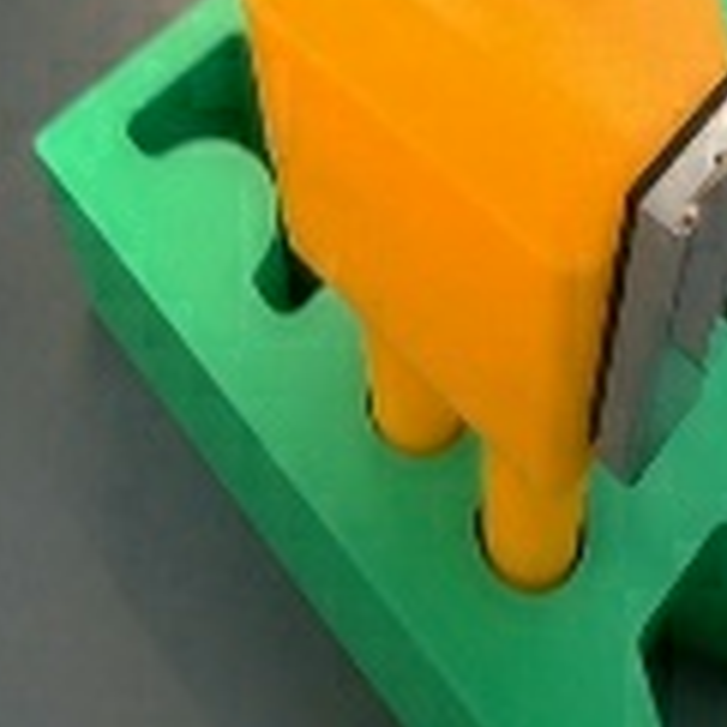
Q: Estimate how far from the lens the surface at (459,423) is. Roughly is fine.
A: ~189mm
Q: Estimate how far from the lens the surface at (483,309) is. Roughly is fine.
A: ~126mm
Q: Estimate how far from the lens the surface at (21,123) is. Roughly is fine.
A: ~302mm
Q: Estimate how far from the lens the surface at (135,219) is. Roughly is fine.
A: ~219mm
Q: Estimate how far from the lens the surface at (189,225) is. Roughly is fine.
A: ~218mm
Q: Estimate how far from the lens the surface at (3,621) is. Roughly is fine.
A: ~232mm
Q: Range to the surface at (147,75)? Roughly is fine.
A: ~238mm
Q: What's the as-the-crow-flies distance from the surface at (135,219) to the surface at (147,75)? Roughly is fine.
A: ~34mm
